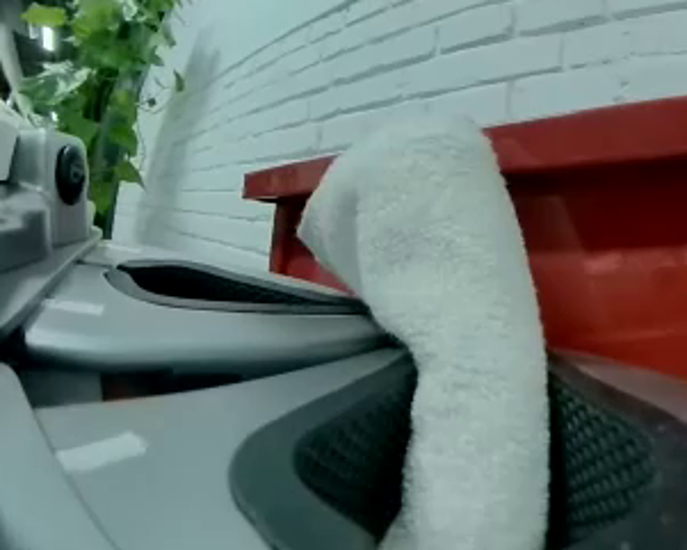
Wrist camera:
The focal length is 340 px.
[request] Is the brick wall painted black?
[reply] No, it's white
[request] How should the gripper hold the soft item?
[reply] Pinch it firmly between the fingers
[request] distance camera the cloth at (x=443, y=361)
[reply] roughly 87 millimeters
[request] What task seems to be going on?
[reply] Moving a white towel
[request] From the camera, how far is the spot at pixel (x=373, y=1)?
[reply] roughly 504 millimeters
